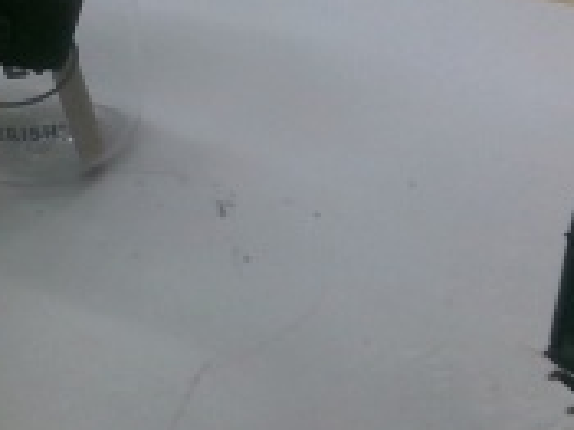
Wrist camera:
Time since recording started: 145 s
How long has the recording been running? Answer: 145 s
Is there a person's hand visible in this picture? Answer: No
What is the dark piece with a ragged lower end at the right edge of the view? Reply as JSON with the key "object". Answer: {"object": "gripper finger"}
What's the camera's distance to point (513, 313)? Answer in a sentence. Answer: It's roughly 20.2 centimeters from the lens.
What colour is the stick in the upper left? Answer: Beige
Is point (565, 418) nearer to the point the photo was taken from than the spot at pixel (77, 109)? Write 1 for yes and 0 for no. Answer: 1
